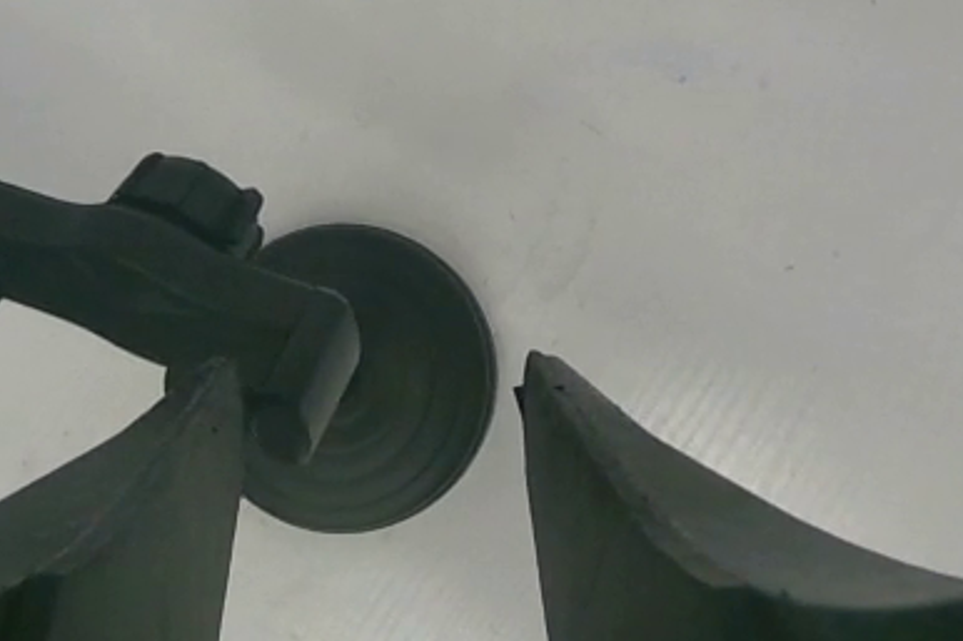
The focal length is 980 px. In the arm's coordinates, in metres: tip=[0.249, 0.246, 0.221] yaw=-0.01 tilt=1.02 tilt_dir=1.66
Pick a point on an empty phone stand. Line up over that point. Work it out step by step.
Empty phone stand: pixel (130, 288)
Where the gripper would land: (478, 383)
Offset right in the picture ~ -0.043 m
Offset up in the picture ~ 0.015 m
Picture right, in the arm's axes = (cos(yaw), sin(yaw)) = (cos(-0.01), sin(-0.01)) = (1.000, -0.010)
Picture up, in the arm's axes = (-sin(yaw), cos(yaw)) = (0.010, 1.000)
Move = offset right * picture right + offset up * picture up = -0.043 * (1.000, -0.010) + 0.015 * (0.010, 1.000) = (-0.043, 0.015) m
New position = tip + move = (0.249, 0.246) + (-0.043, 0.015) = (0.206, 0.261) m
Distance to move = sqrt((-0.043)**2 + 0.015**2) = 0.046 m
Lined up already (within 0.02 m)? 0.046 >= 0.02, so no
